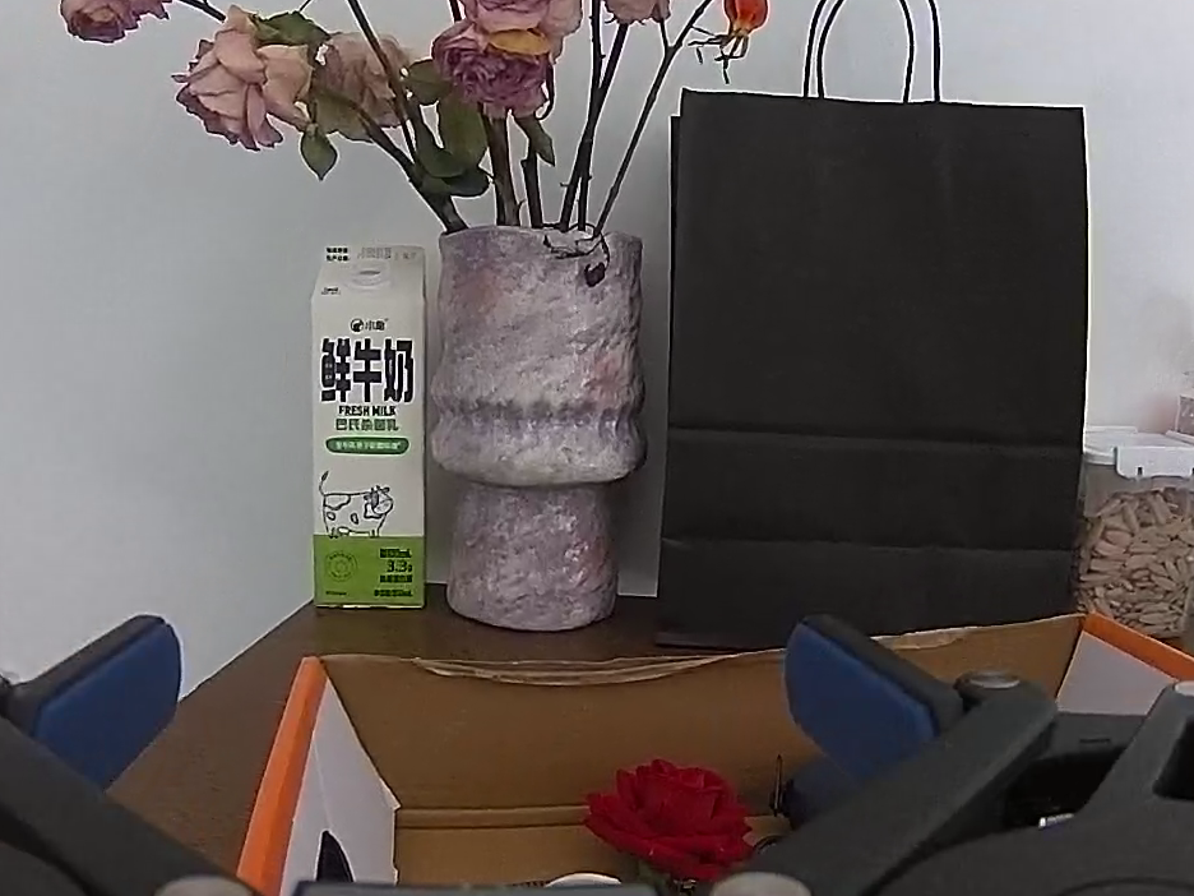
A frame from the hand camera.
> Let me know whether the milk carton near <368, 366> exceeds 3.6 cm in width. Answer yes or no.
yes
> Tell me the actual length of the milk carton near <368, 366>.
23.2 cm
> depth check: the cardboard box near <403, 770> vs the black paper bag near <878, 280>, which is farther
the black paper bag
